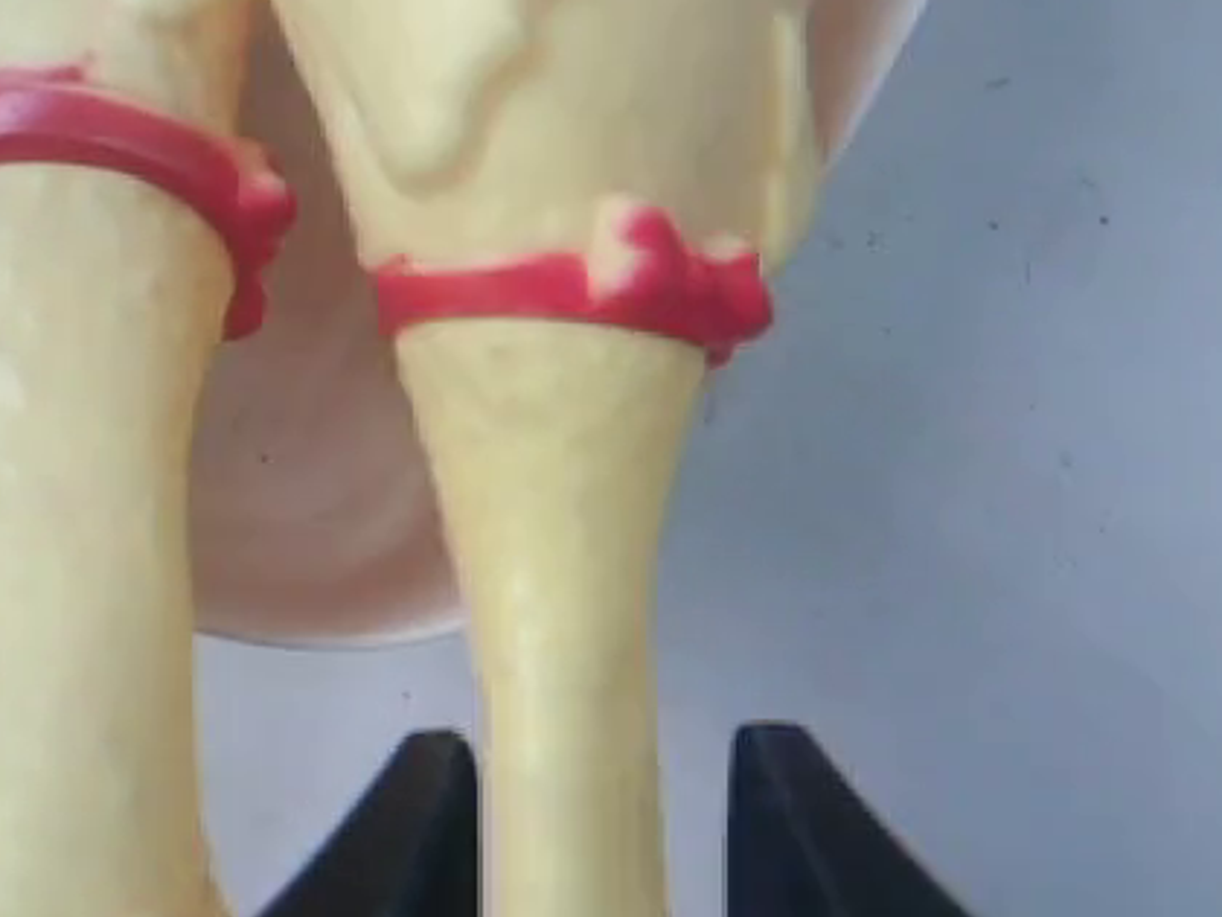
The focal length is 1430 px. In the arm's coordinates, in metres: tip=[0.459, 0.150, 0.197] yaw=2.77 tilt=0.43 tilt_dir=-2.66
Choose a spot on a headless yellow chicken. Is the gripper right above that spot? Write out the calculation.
Headless yellow chicken: pixel (542, 7)
Spot straight below the gripper: (494, 726)
Error right in the picture ≈ 0.005 m
Error up in the picture ≈ 0.079 m
Picture right, in the arm's axes = (cos(yaw), sin(yaw)) = (cos(2.77), sin(2.77)) = (-0.932, 0.363)
Picture up, in the arm's axes = (-sin(yaw), cos(yaw)) = (-0.363, -0.932)
Move = error right * picture right + error up * picture up = 0.005 * (-0.932, 0.363) + 0.079 * (-0.363, -0.932) = (-0.033, -0.072) m
Goal = tip + move = (0.459, 0.150) + (-0.033, -0.072) = (0.426, 0.078) m
Length of the move = sqrt((-0.033)^2 + (-0.072)^2) = 0.079 m
Lined up (within 0.02 m)? 0.079 >= 0.02, so no
